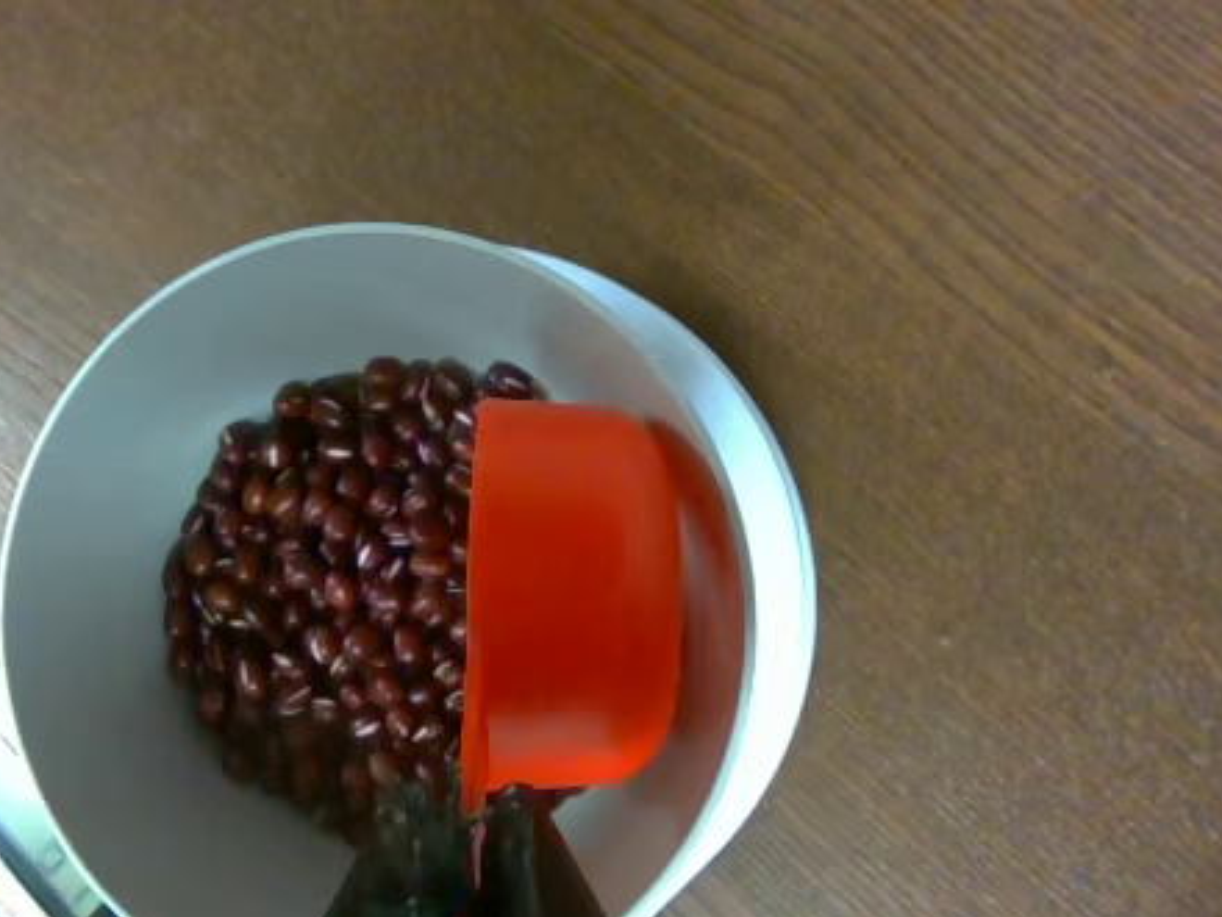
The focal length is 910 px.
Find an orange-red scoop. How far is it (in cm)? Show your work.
Location: (579, 609)
Endpoints: (467, 605), (680, 612)
Size in pixels = √((680 - 467)² + (612 - 605)²) = 213 px
Actual size ≈ 3.0 cm
Distance = focal length × actual size / size in pixels = 910 × 3.0 / 213 = 12.8 cm
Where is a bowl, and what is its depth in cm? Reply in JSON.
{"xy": [215, 865], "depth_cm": 15.4}
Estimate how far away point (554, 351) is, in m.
0.156
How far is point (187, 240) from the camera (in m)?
0.242
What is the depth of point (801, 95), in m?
0.211
